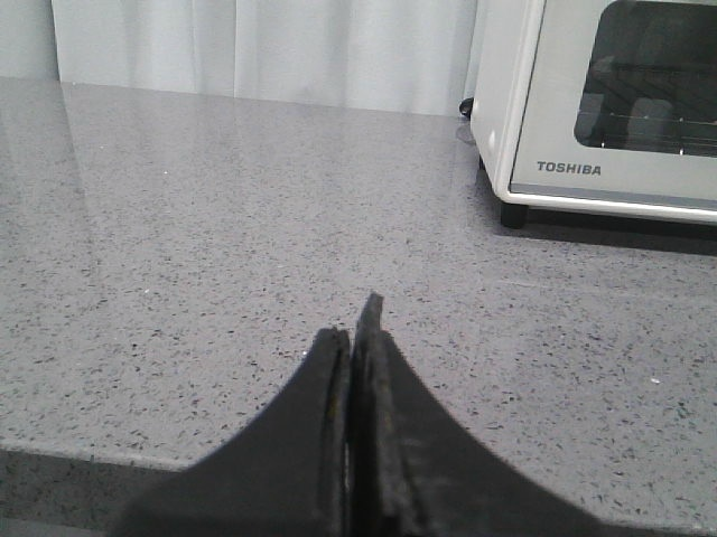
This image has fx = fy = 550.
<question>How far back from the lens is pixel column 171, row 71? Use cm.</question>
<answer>Its depth is about 76.6 cm.</answer>
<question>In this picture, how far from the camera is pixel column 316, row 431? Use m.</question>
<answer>Roughly 0.076 m.</answer>
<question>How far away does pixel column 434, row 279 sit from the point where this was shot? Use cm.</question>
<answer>Estimated at 32.7 cm.</answer>
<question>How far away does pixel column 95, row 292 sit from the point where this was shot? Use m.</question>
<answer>Its depth is about 0.290 m.</answer>
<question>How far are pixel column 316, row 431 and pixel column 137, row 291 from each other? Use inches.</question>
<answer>Straight line: 9.6 in.</answer>
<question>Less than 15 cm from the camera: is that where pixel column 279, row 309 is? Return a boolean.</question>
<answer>False</answer>
